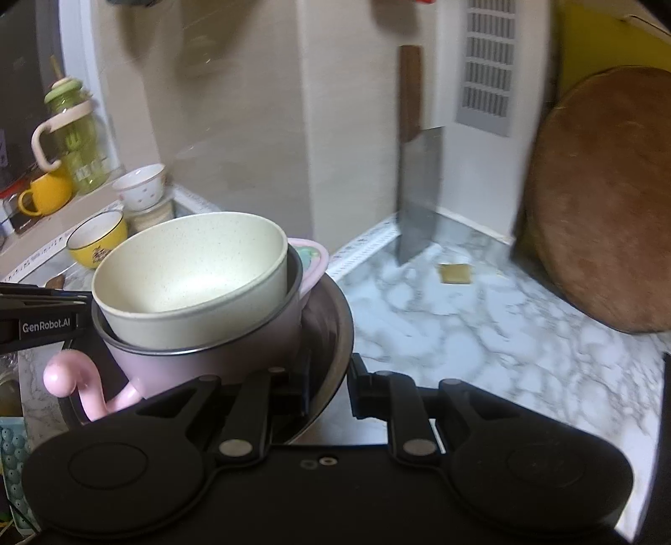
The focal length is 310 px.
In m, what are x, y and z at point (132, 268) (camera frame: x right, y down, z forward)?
(-0.118, -0.010, 0.160)

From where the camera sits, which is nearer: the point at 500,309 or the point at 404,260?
the point at 500,309

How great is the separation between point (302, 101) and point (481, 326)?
0.339 m

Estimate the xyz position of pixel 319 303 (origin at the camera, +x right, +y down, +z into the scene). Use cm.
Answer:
(-0.6, 1.0, 16.9)

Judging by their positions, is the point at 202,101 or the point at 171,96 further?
the point at 171,96

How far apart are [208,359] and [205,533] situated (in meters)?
0.082

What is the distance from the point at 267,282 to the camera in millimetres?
125

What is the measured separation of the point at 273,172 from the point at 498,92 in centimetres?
31.3

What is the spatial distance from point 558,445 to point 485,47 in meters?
0.443

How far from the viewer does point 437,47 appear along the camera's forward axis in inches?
12.46

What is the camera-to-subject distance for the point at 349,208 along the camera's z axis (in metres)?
0.351

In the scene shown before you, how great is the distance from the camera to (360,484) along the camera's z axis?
0.049m

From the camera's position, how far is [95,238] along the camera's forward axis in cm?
51.8

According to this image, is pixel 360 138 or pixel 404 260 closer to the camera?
pixel 360 138

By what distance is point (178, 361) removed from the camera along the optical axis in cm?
10.7

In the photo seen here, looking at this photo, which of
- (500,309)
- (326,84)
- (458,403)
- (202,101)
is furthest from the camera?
(500,309)

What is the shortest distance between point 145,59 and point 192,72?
23.1 cm

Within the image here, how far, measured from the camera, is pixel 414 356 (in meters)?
0.350

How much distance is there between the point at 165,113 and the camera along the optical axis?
1.464 ft

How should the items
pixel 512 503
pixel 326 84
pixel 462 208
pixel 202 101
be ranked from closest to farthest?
pixel 512 503
pixel 326 84
pixel 202 101
pixel 462 208

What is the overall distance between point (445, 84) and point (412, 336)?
13.91 inches

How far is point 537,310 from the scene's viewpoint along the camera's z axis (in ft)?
1.278

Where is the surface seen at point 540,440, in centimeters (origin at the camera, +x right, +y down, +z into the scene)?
(4.7, 3.5, 5.1)
